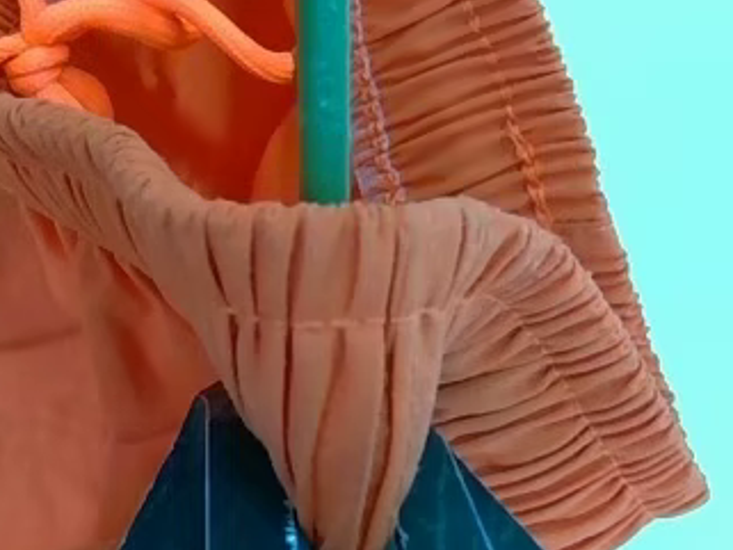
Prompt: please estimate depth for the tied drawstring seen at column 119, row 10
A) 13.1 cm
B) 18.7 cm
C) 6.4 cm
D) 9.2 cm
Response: A

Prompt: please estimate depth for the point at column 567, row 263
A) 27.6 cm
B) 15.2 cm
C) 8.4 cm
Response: C

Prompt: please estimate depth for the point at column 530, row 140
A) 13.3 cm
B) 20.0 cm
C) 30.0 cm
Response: A

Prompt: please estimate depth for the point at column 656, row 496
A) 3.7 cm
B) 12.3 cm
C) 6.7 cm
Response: B

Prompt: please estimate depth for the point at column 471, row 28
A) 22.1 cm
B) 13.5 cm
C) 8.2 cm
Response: B

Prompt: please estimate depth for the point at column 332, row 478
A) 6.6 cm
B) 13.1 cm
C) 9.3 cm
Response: A

